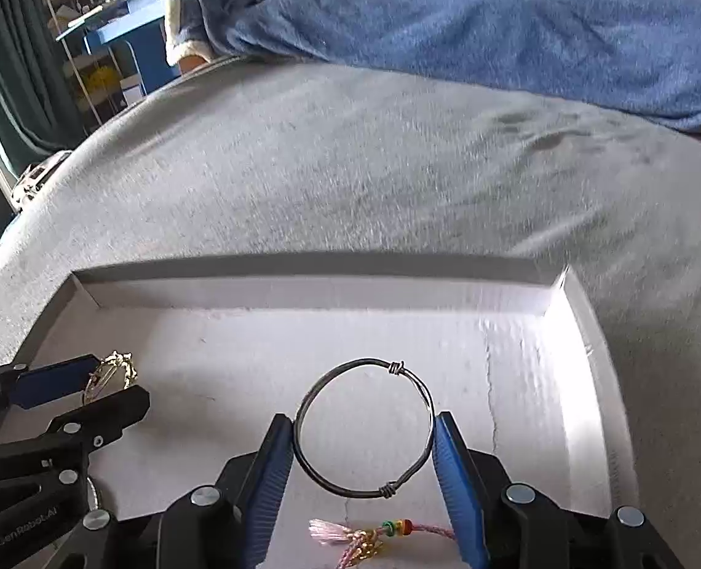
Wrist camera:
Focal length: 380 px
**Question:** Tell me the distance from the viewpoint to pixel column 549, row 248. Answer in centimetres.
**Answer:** 21.9cm

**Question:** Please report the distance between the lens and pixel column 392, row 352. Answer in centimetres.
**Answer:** 17.0cm

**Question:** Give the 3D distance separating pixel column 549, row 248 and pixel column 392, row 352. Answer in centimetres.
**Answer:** 13.1cm

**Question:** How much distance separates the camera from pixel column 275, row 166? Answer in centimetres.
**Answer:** 32.7cm

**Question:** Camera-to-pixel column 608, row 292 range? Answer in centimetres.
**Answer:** 18.9cm

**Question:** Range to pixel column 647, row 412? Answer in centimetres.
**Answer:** 13.2cm

